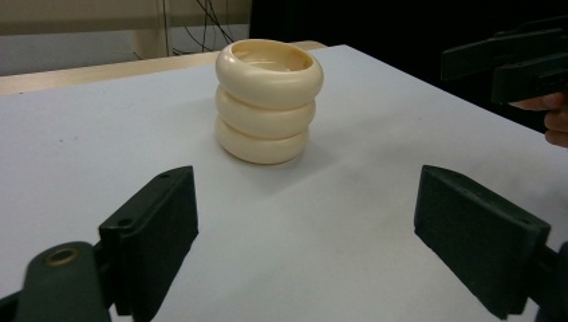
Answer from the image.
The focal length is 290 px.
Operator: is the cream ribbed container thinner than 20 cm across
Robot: yep
